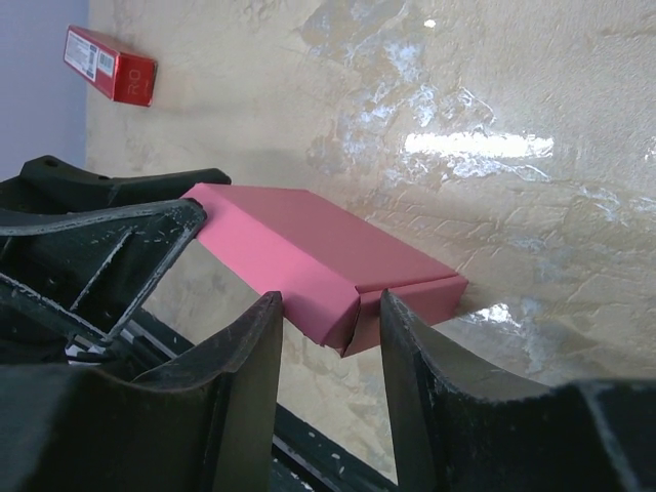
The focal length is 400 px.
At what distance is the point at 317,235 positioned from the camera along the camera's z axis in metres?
0.186

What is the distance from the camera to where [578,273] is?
0.539ft

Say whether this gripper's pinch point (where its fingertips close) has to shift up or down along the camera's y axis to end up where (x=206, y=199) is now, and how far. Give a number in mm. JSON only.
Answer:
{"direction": "up", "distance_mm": 44}

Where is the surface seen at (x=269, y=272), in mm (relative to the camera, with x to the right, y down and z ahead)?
(-27, 8, 164)

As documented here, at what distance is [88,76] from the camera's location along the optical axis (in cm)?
45.7

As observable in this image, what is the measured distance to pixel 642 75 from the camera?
0.485 feet

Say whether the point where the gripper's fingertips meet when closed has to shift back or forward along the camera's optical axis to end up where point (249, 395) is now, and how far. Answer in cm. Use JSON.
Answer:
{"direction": "back", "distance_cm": 6.7}

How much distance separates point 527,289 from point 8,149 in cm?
70.3

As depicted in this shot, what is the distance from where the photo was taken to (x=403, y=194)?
0.221 metres

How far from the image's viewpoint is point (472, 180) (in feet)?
0.637

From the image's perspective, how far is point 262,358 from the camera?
0.099 meters

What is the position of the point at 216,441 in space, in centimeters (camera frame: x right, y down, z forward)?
(-1.8, 2.9, 6.1)

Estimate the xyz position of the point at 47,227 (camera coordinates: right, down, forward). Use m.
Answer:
(-0.131, -0.011, 0.181)

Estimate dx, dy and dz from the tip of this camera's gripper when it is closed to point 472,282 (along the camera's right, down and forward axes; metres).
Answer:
(0.068, -0.003, 0.047)

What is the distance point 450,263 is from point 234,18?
0.271m

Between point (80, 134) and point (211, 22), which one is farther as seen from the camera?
point (80, 134)

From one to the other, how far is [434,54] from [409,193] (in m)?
0.071

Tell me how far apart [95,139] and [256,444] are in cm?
61.6

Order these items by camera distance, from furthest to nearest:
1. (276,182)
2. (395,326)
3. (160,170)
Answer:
1. (160,170)
2. (276,182)
3. (395,326)

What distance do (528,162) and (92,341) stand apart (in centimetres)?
22.3

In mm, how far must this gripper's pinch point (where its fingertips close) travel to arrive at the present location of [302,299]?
11

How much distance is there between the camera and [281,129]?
0.952 ft

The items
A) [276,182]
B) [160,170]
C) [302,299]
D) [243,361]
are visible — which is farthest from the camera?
[160,170]

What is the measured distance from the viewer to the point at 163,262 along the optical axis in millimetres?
194

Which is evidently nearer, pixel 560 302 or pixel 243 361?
pixel 243 361

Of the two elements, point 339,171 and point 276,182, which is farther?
point 276,182

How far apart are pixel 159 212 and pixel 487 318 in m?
0.162
